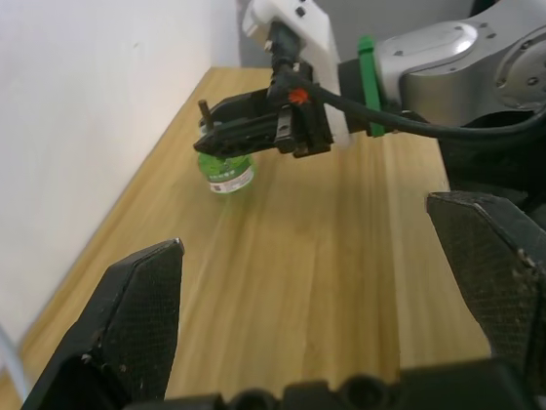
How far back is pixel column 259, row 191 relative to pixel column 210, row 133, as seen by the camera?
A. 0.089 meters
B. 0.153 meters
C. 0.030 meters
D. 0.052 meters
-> D. 0.052 meters
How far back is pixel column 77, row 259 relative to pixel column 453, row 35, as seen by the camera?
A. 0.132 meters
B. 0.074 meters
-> B. 0.074 meters
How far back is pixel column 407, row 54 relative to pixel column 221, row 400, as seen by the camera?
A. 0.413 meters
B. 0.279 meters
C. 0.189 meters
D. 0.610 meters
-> C. 0.189 meters
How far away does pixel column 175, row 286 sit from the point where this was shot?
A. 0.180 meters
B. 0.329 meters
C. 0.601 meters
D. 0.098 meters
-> D. 0.098 meters
